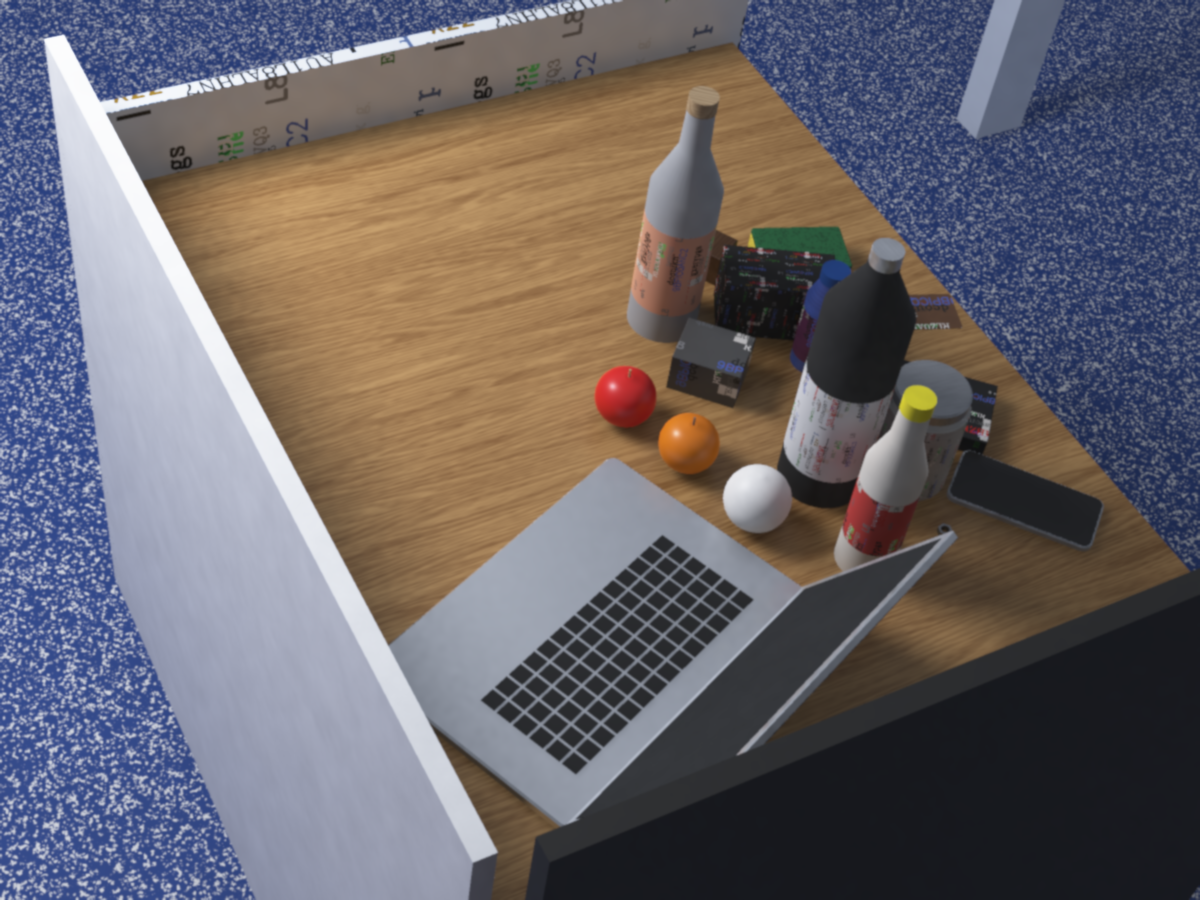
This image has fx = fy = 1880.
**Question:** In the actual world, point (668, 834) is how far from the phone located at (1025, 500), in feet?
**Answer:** Around 2.6 ft.

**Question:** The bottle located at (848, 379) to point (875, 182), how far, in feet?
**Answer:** Straight line: 5.5 ft.

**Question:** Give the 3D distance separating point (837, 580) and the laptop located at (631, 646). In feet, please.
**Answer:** I get 0.7 ft.

